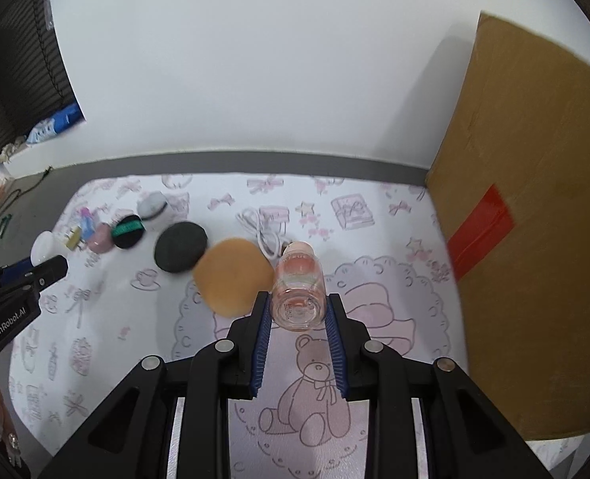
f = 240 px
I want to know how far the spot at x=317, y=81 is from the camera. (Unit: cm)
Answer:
22.1 centimetres
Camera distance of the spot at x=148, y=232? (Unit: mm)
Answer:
233 millimetres
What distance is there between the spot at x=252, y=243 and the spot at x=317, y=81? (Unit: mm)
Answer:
182 millimetres
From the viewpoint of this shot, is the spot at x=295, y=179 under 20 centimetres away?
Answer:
No
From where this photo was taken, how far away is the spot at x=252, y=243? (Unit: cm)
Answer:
20.7 centimetres
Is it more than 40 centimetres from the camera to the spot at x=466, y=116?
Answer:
No
